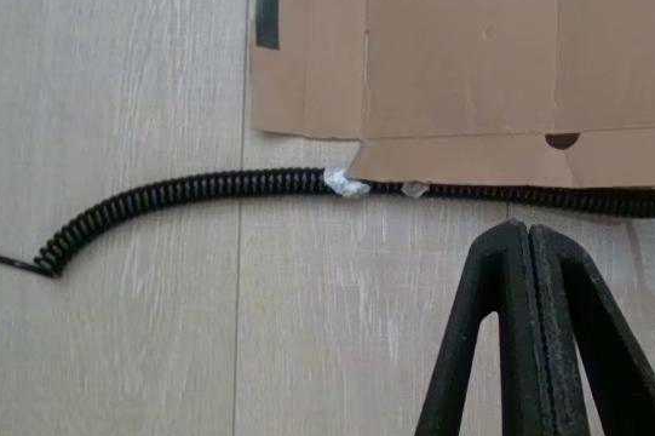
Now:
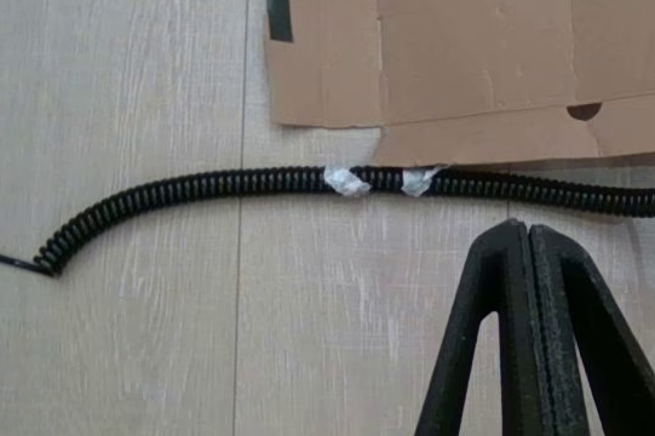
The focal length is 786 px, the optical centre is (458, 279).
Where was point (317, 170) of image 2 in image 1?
[317, 171]
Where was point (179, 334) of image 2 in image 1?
[179, 335]
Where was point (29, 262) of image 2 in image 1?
[29, 263]
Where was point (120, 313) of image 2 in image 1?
[120, 314]
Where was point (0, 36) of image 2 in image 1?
[1, 38]
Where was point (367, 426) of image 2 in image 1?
[366, 427]
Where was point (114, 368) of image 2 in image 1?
[114, 369]
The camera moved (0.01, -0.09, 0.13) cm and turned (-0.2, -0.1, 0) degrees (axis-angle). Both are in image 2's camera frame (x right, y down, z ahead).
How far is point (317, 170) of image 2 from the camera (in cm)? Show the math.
Same point in image 1: (317, 171)
Lens distortion: small
Without the rotation = (317, 171) rotated by (0.2, 0.1, 0) degrees = (318, 168)
Disparity in y = 168 - 170 = -2 px, too small to triangulate
Depth by eye ≈ 59.9 cm
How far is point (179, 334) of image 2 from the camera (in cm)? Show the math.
Same point in image 1: (179, 335)
Lens distortion: small
Without the rotation = (179, 335) rotated by (0.2, 0.1, 0) degrees = (181, 332)
Disparity in x = 181 - 179 = 2 px, too small to triangulate
Depth by eye ≈ 61.8 cm
